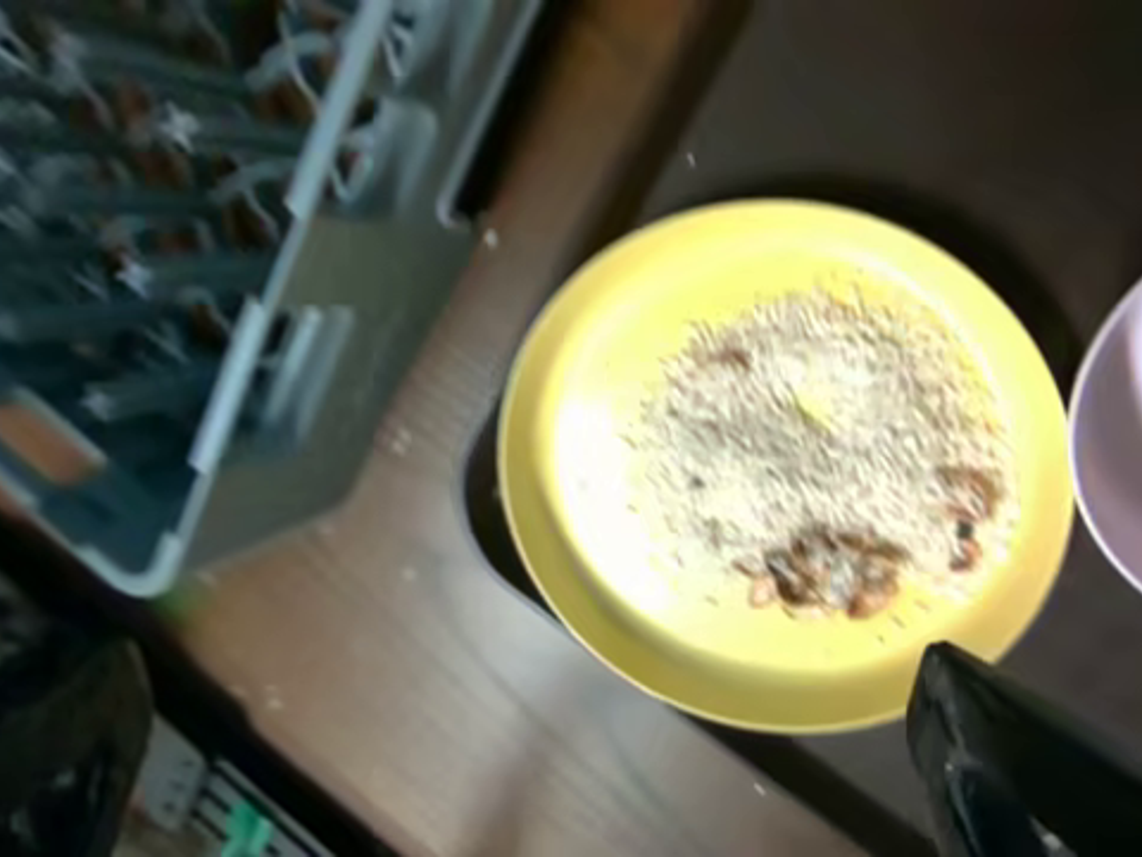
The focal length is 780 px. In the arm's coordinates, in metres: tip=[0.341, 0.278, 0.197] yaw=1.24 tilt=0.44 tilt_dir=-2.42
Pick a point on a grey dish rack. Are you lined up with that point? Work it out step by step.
Grey dish rack: pixel (115, 227)
Spot straight below the gripper: (735, 414)
Offset right in the image: about -0.296 m
Offset up in the image: about 0.068 m
Image right, in the arm's axes = (cos(yaw), sin(yaw)) = (cos(1.24), sin(1.24)) = (0.325, 0.946)
Image up, in the arm's axes = (-sin(yaw), cos(yaw)) = (-0.946, 0.325)
Move = offset right * image right + offset up * image up = -0.296 * (0.325, 0.946) + 0.068 * (-0.946, 0.325) = (-0.161, -0.258) m
Target = tip + move = (0.341, 0.278) + (-0.161, -0.258) = (0.180, 0.020) m
Distance to move = sqrt((-0.161)^2 + (-0.258)^2) = 0.304 m
Lined up (within 0.02 m)? 0.304 >= 0.02, so no
